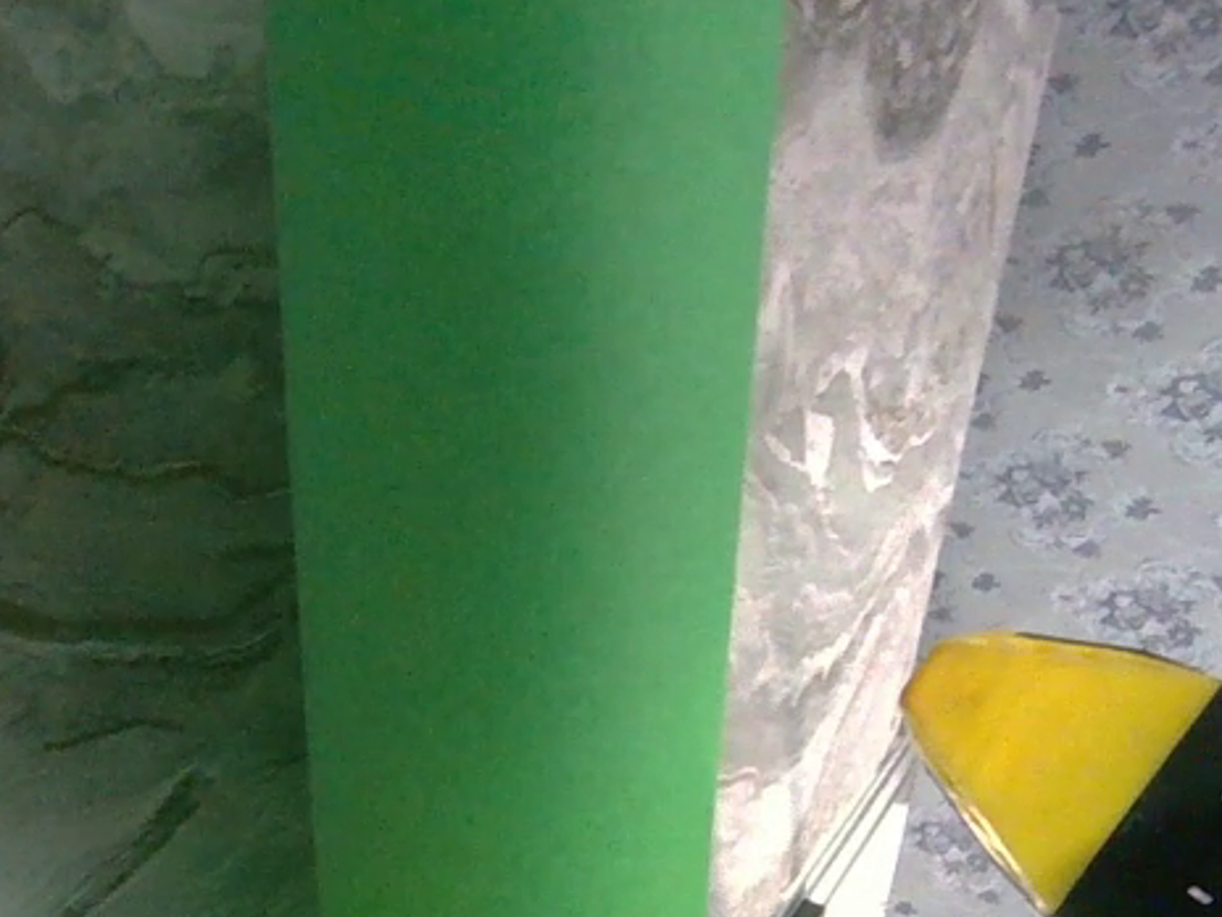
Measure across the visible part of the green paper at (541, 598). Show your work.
Actual size ≈ 2.4 cm
Edge pixels: (301, 598), (728, 598)
Apparent size = 728 - 301 = 427 px
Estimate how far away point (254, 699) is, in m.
0.132
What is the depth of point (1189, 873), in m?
0.214
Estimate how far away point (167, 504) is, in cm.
11.3
